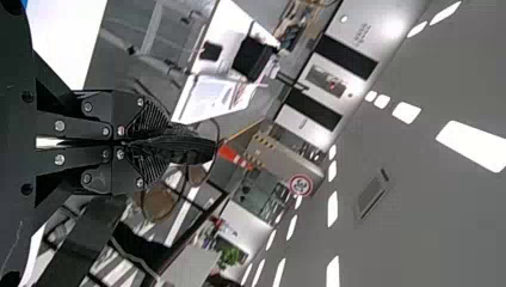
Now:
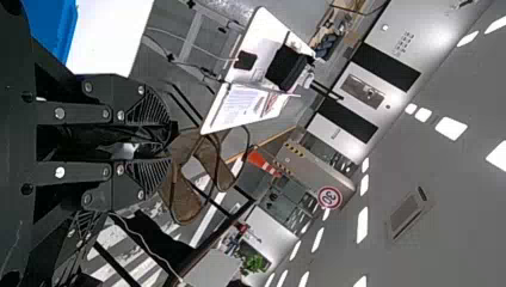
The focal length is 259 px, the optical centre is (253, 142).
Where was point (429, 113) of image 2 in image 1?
[387, 99]
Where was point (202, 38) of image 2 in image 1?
[164, 29]
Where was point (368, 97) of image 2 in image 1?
[331, 87]
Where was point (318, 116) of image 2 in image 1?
[285, 107]
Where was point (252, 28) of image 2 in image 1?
[215, 18]
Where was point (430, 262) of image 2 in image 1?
[393, 236]
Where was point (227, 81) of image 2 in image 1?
[193, 73]
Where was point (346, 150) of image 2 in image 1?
[314, 138]
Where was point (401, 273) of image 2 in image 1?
[369, 249]
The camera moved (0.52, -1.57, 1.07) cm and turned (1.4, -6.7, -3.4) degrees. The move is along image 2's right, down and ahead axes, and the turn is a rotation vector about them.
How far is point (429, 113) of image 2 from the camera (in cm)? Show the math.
Match in image 1: (387, 99)
Lens distortion: small
Corrected for the turn = (387, 99) rotated by (-1.4, 6.7, 3.4) degrees = (430, 112)
Disparity in x = 430 - 429 = 1 px, too small to triangulate
Depth by eye ≈ 572.5 cm
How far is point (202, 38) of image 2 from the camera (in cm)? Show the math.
Match in image 1: (164, 29)
Lens distortion: small
Corrected for the turn = (164, 29) rotated by (-1.4, 6.7, 3.4) degrees = (204, 36)
Disparity in x = 204 - 202 = 2 px, too small to triangulate
Depth by eye ≈ 191.6 cm
